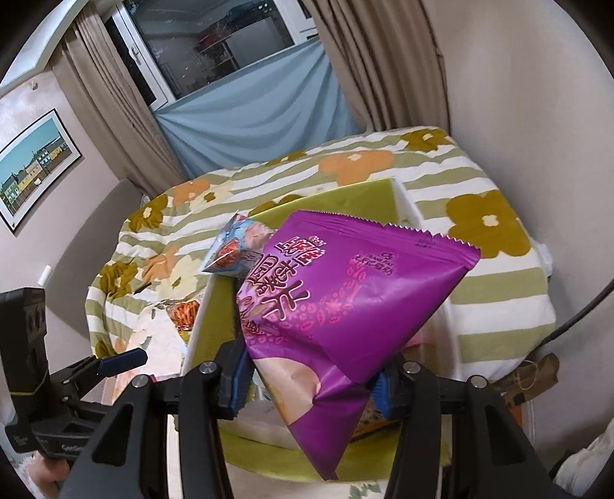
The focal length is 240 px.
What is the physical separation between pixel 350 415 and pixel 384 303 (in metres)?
0.049

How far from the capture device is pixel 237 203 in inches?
40.18

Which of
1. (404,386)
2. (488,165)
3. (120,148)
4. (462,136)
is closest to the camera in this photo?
(404,386)

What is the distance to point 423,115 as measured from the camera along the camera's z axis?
1.091 metres

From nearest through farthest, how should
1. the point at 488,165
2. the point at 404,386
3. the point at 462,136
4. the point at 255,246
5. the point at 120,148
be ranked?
the point at 404,386
the point at 255,246
the point at 488,165
the point at 462,136
the point at 120,148

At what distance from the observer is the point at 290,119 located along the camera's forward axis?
1.331 metres

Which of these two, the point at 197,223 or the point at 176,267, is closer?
the point at 176,267

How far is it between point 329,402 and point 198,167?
5.996 feet

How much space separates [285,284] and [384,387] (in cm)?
5.5

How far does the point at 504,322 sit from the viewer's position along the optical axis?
37.1cm

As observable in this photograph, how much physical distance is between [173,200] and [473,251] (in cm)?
146.5

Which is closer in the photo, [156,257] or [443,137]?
[443,137]

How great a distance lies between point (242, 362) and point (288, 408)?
0.026 metres

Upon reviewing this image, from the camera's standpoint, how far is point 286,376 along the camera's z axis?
0.078 metres

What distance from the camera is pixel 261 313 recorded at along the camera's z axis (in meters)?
0.090

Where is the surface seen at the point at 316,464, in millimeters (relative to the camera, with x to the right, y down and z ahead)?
(4, 98, 76)

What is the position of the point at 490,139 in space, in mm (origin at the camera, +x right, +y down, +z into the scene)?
(758, -472, 687)

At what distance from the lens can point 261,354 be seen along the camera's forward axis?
84 millimetres

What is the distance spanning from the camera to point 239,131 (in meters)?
1.393

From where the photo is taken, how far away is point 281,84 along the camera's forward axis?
1.161 metres

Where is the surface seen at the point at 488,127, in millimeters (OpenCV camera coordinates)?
(741, -517, 664)

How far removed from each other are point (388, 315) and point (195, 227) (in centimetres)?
113.5

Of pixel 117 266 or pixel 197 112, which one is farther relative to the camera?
pixel 197 112
